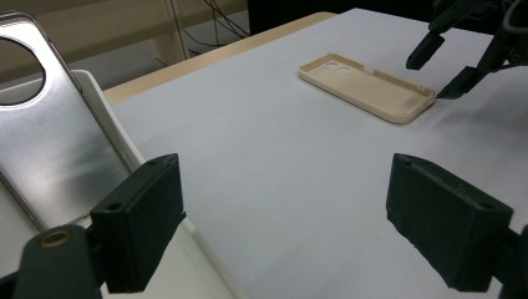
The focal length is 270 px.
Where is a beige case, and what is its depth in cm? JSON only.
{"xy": [395, 99], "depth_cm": 33.8}
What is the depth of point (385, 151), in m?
0.271
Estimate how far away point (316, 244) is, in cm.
20.1
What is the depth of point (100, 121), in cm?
23.2
